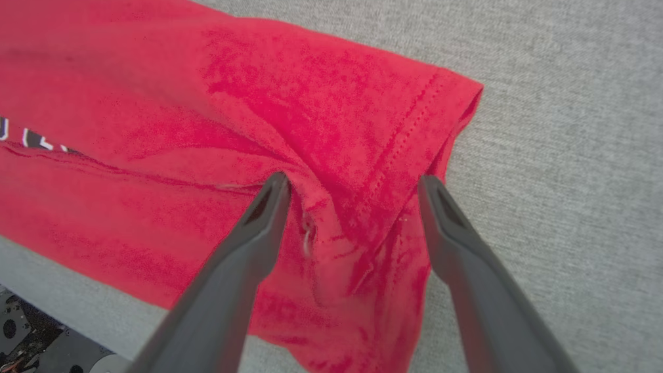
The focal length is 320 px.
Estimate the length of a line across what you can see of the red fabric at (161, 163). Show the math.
Physical size ≈ 14.1 cm
Opposite edges: (126, 292), (205, 7)
Apparent size = √((205 - 126)² + (292 - 7)²) = 296 px
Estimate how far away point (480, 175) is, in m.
0.125
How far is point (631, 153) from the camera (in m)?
0.116
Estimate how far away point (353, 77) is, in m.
0.128
